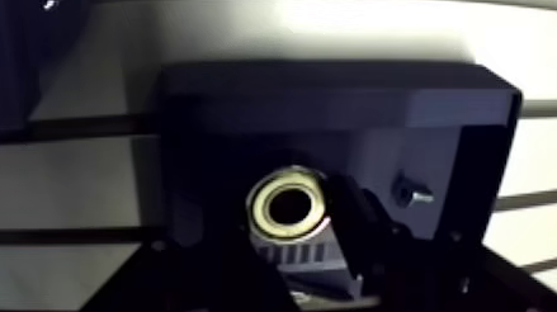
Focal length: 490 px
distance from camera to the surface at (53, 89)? Roughly 15.8 cm
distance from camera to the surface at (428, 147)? Roughly 19.0 cm
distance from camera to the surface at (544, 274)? Roughly 26.0 cm
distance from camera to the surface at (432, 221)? Roughly 20.9 cm
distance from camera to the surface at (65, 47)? Roughly 14.3 cm
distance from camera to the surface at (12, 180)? Roughly 17.2 cm
